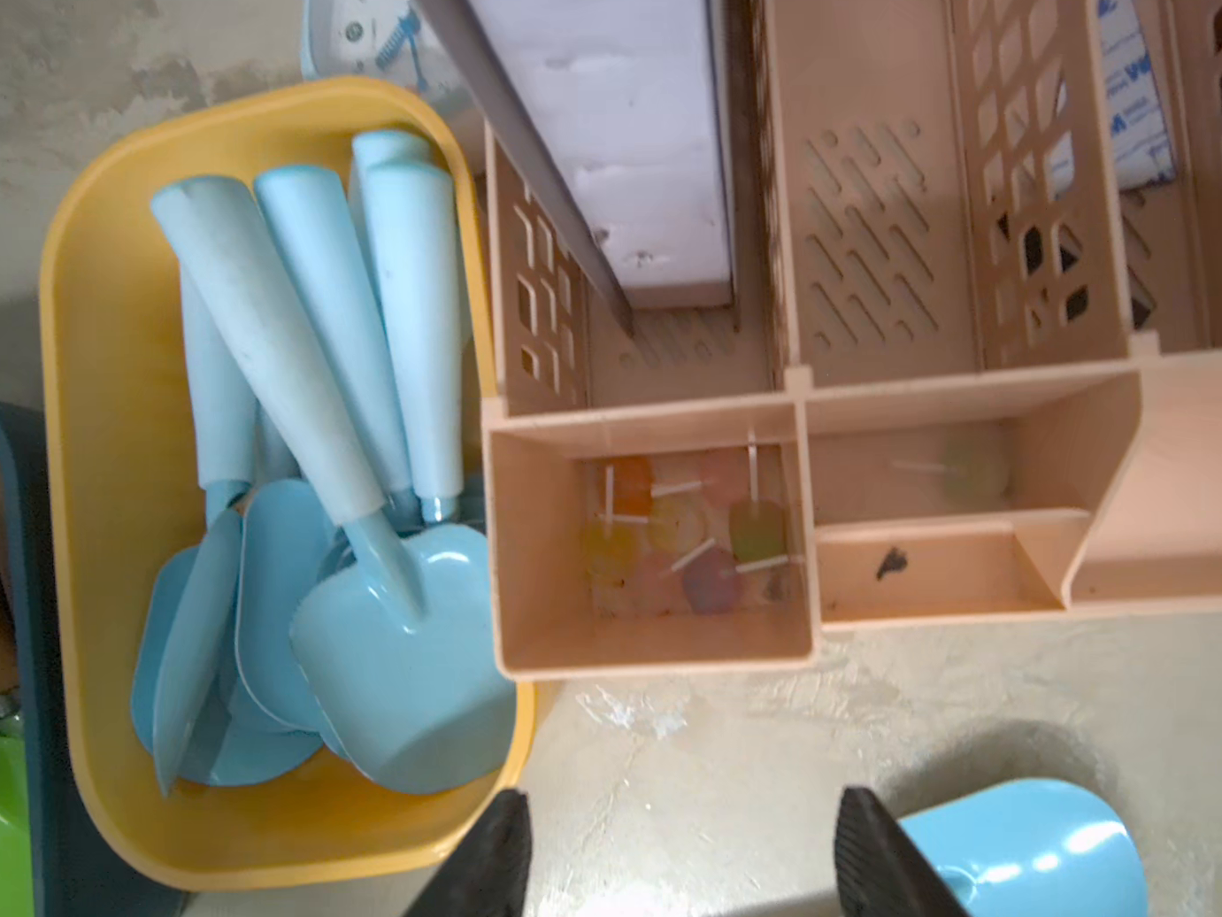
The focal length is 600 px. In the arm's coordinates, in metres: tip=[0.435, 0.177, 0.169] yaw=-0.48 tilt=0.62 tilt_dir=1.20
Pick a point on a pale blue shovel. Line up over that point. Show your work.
Pale blue shovel: at (1026, 892)
Spot straight below the gripper: (713, 691)
Error right in the picture ≈ 0.116 m
Error up in the picture ≈ -0.065 m
Picture right, in the arm's axes = (cos(yaw), sin(yaw)) = (cos(-0.48), sin(-0.48)) = (0.887, -0.462)
Picture up, in the arm's axes = (-sin(yaw), cos(yaw)) = (0.462, 0.887)
Move = error right × picture right + error up × picture up = 0.116 × (0.887, -0.462) + (-0.065) × (0.462, 0.887) = (0.073, -0.111) m
New position = tip + move = (0.435, 0.177) + (0.073, -0.111) = (0.508, 0.066) m
Distance to move = √(0.073² + (-0.111)²) = 0.133 m
Lined up to begin with (within 0.02 m)? 0.133 ≥ 0.02, so no
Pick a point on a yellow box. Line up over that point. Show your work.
Yellow box: at (80, 432)
Spot straight below the gripper: (713, 691)
Error right in the picture ≈ -0.226 m
Error up in the picture ≈ 0.089 m
Picture right, in the arm's axes = (cos(yaw), sin(yaw)) = (cos(-0.48), sin(-0.48)) = (0.887, -0.462)
Picture up, in the arm's axes = (-sin(yaw), cos(yaw)) = (0.462, 0.887)
Move = error right × picture right + error up × picture up = -0.226 × (0.887, -0.462) + 0.089 × (0.462, 0.887) = (-0.159, 0.183) m
New position = tip + move = (0.435, 0.177) + (-0.159, 0.183) = (0.276, 0.360) m
Distance to move = √((-0.159)² + 0.183²) = 0.242 m
Lined up to begin with (within 0.02 m)? 0.242 ≥ 0.02, so no
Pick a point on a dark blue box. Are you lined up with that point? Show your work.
Dark blue box: at (49, 709)
Spot straight below the gripper: (713, 691)
Error right in the picture ≈ -0.230 m
Error up in the picture ≈ -0.002 m
Picture right, in the arm's axes = (cos(yaw), sin(yaw)) = (cos(-0.48), sin(-0.48)) = (0.887, -0.462)
Picture up, in the arm's axes = (-sin(yaw), cos(yaw)) = (0.462, 0.887)
Move = error right × picture right + error up × picture up = -0.230 × (0.887, -0.462) + (-0.002) × (0.462, 0.887) = (-0.205, 0.104) m
New position = tip + move = (0.435, 0.177) + (-0.205, 0.104) = (0.230, 0.281) m
Distance to move = √((-0.205)² + 0.104²) = 0.230 m
Lined up (within 0.02 m)? 0.230 ≥ 0.02, so no
